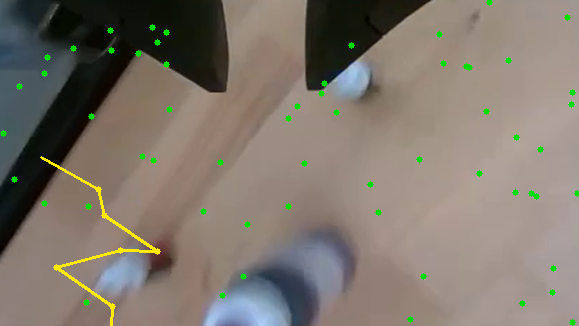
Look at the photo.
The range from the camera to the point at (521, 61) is 0.20 m.
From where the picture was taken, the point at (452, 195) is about 0.21 m away.
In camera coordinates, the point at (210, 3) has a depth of 0.09 m.
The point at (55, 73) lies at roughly 0.29 m from the camera.
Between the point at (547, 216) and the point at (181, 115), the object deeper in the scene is the point at (181, 115).
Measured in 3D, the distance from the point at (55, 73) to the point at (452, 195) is 0.25 m.
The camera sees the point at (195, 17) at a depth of 0.08 m.
